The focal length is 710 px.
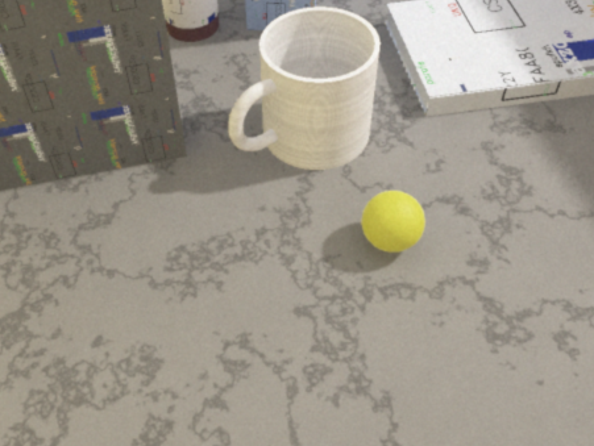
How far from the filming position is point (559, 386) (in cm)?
42.7

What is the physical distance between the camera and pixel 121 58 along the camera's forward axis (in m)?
0.446

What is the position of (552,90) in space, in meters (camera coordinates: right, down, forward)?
(0.193, -0.102, 0.563)

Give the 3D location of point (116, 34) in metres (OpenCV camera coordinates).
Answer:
(-0.113, -0.118, 0.431)

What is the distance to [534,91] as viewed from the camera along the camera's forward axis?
56.0cm

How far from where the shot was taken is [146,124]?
0.496 meters

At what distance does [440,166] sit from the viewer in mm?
528

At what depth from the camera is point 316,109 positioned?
1.567 feet

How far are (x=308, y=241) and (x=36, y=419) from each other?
205 mm

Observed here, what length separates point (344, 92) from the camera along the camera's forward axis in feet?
1.543

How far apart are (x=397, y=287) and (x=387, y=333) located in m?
0.034

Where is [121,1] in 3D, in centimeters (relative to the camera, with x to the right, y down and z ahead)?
(-10.5, -13.4, 41.4)

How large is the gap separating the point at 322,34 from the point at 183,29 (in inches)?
5.80

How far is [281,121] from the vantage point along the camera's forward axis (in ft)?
1.637

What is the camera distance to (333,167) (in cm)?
52.7
